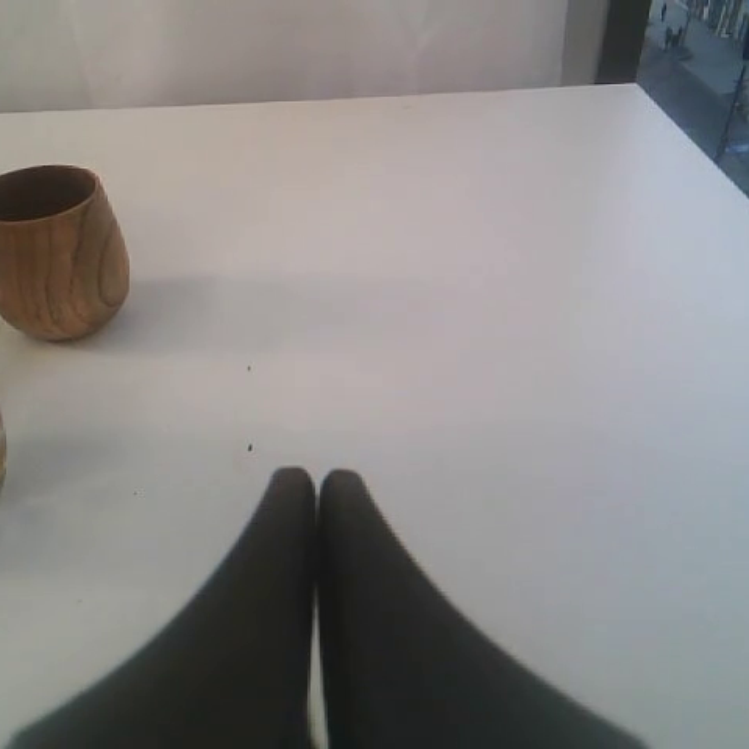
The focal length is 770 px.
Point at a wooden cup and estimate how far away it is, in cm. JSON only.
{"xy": [49, 241], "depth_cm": 38.0}
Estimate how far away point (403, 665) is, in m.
0.067
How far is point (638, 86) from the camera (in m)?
0.721
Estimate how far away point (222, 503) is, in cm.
32.9
